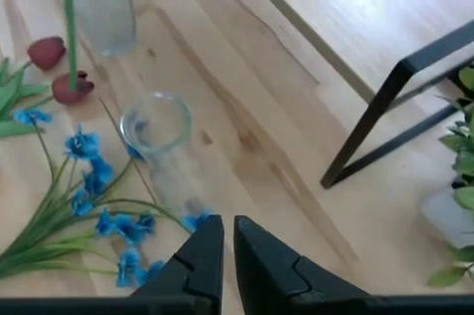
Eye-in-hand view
### What's the approach distance from the fingertips to the dark red tulip at x=47, y=50? No need to be exact. Use a full sentence.
In the gripper's forward direction, the gap from the tips to the dark red tulip at x=47, y=50 measures 0.33 m.

### What's the approach distance from the fingertips to the blue bloom at x=82, y=144? No need to be exact. Use a full sentence.
In the gripper's forward direction, the gap from the tips to the blue bloom at x=82, y=144 measures 0.21 m.

### What's the approach distance from the fingertips to the tall vase at x=107, y=20? No need to be exact. Use a full sentence.
In the gripper's forward direction, the gap from the tips to the tall vase at x=107, y=20 measures 0.30 m.

### Is the tall vase at x=107, y=20 right of the gripper or left of it? Use a full sentence.
To line up with the tall vase at x=107, y=20, the gripper must shift left.

